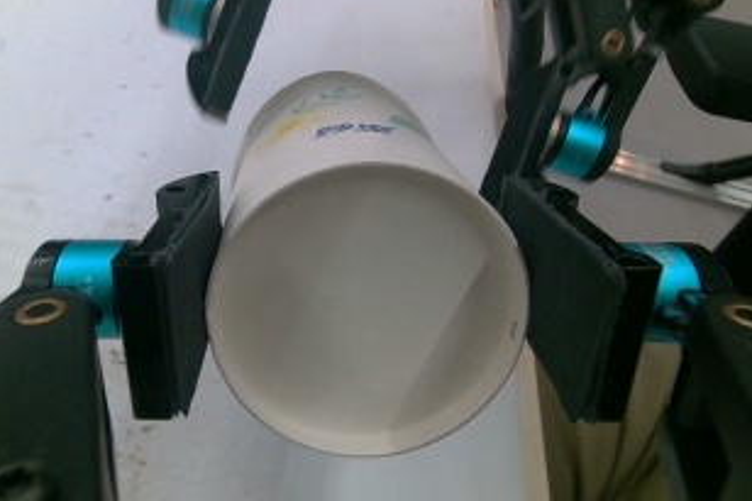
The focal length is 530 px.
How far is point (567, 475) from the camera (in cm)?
29.9
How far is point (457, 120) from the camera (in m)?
0.33
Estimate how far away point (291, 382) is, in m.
0.09
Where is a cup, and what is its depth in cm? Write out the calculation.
Location: (367, 284)
Opposite edges: (226, 378), (462, 182)
Size in the image = sqrt((462 - 226)**2 + (378 - 182)**2) = 307 px
Real size ~ 5.0 cm
Distance from the camera = focal length * real size / size in the image = 530 * 5.0 / 307 = 8.6 cm
